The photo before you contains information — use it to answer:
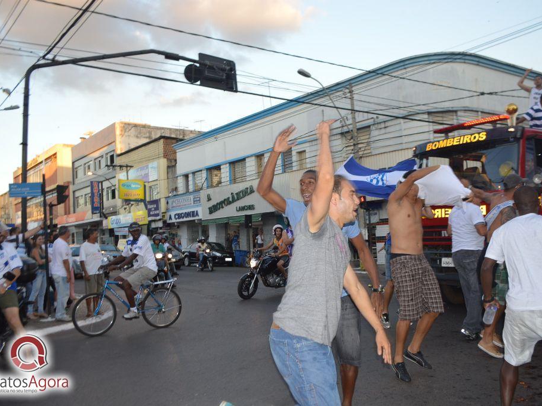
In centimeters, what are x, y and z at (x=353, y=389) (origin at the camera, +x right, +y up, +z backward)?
(67, -152, -386)

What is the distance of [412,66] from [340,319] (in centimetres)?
1932

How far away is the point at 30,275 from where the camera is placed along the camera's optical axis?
6.91 metres

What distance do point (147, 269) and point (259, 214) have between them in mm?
19449

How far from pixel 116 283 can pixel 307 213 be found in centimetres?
636

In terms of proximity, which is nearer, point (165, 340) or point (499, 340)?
point (499, 340)

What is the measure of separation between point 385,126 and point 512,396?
18.8m

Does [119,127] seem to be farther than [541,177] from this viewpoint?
Yes

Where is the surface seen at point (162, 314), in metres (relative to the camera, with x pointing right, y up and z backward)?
(-1.90, -1.96, -8.43)

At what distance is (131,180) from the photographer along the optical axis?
3683 cm

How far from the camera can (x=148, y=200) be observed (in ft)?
131

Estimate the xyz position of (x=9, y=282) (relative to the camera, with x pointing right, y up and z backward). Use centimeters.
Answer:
(-318, -97, -588)

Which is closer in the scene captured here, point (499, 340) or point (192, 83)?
point (499, 340)

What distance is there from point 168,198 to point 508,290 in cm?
3463

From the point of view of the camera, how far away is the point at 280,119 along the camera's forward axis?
90.4 ft

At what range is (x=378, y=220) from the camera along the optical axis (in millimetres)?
21166

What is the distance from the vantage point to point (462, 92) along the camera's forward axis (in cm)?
2059

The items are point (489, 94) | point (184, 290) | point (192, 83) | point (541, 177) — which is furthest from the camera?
point (489, 94)

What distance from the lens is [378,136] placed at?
71.0 feet

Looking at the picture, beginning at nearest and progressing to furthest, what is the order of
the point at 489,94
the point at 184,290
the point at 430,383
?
the point at 430,383
the point at 184,290
the point at 489,94

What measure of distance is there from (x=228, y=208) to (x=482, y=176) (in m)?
23.1

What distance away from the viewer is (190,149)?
35.8 metres

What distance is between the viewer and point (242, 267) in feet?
77.1
